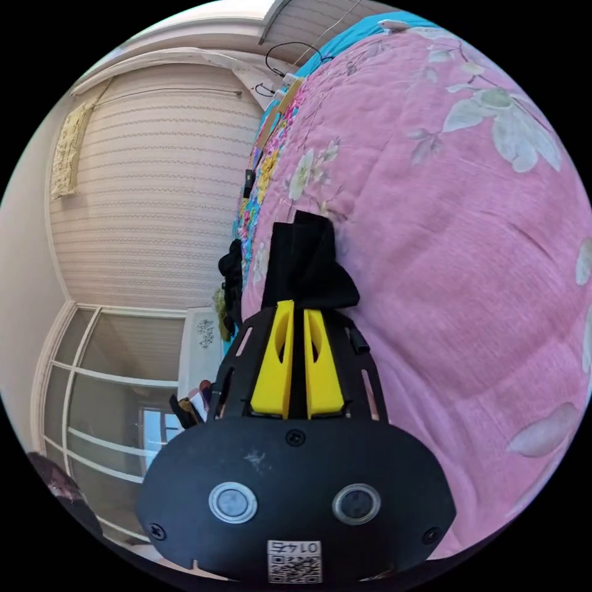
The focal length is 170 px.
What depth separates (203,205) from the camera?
124.0 centimetres

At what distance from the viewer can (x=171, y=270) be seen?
58.49 inches

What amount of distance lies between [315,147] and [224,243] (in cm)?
156.8

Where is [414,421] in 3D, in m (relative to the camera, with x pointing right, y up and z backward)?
(0.079, -0.080, -0.084)

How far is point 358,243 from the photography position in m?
0.145

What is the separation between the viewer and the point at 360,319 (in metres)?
0.140

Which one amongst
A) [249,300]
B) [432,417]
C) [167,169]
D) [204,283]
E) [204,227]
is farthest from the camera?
[204,283]

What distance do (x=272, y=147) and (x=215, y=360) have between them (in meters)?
1.635

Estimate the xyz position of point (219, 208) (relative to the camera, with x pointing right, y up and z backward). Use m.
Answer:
(-0.689, 0.837, -1.317)

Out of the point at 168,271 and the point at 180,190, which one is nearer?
the point at 180,190

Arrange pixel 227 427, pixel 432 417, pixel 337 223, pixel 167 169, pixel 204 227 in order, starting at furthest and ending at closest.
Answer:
pixel 204 227 → pixel 167 169 → pixel 337 223 → pixel 432 417 → pixel 227 427

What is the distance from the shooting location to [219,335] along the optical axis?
1681 mm

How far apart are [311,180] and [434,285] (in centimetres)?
23.0

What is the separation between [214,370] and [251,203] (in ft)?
4.545

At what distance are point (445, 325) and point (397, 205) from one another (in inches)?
3.61

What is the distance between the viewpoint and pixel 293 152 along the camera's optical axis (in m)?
0.289

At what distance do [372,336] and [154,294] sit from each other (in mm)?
2193

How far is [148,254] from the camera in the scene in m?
1.267

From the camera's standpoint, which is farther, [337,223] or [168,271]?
[168,271]

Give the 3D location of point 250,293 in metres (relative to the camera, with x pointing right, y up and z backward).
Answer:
(-0.152, 0.028, -0.543)

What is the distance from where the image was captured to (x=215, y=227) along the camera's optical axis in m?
1.415

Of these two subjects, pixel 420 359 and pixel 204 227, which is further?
pixel 204 227

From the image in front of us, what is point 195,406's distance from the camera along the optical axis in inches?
24.13
